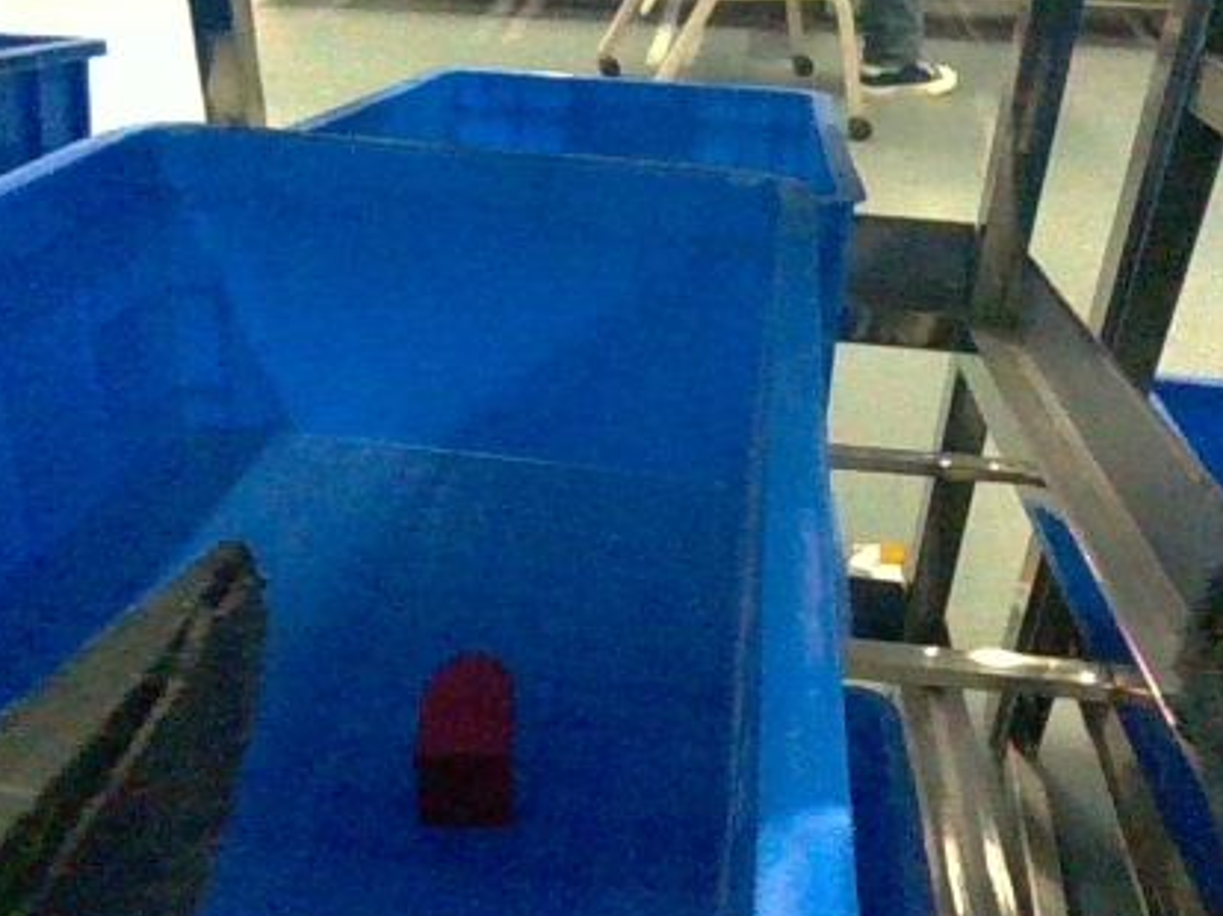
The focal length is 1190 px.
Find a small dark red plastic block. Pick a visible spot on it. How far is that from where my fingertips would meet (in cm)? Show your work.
Where the fingertips would meet: pixel (718, 592), depth ~ 10.1 cm
Small dark red plastic block: pixel (468, 725), depth ~ 37.7 cm
Ahead = object depth - fingertip depth = 37.7 - 10.1 = 27.6 cm
Right of the fingertips ~ -5.5 cm
Down from the fingertips ~ 10.5 cm
Straight-line distance = sqrt(ahead**2 + right**2 + down**2) = sqrt(27.6**2 + (-5.5)**2 + 10.5**2) = 30.0 cm
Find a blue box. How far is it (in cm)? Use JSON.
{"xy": [113, 308], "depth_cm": 54.1}
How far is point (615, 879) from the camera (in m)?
0.370
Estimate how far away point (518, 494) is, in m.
0.570
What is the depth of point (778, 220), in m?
0.483
